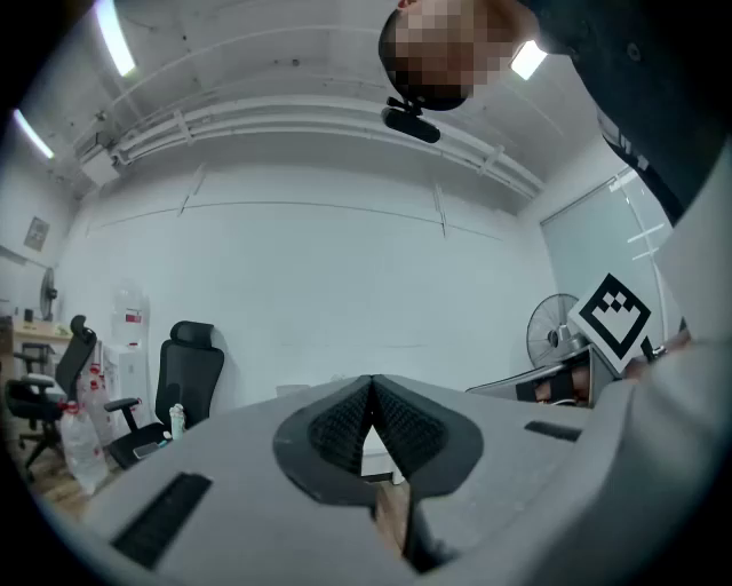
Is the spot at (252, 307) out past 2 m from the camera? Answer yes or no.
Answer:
no
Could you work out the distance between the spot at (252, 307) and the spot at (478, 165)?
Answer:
Looks like 2.47 m.
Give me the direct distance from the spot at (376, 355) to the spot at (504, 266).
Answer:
About 1.68 m apart.
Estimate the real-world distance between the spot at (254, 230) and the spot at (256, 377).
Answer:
Roughly 1.12 m in a straight line.
